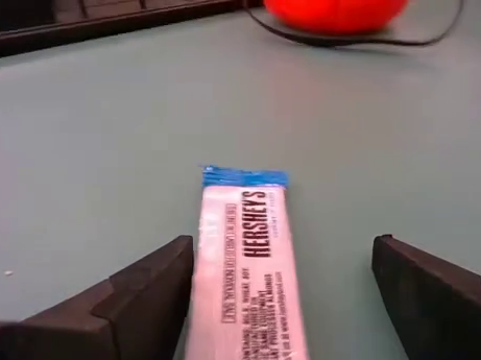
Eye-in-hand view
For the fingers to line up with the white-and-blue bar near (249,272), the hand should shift 11 mm to the left.
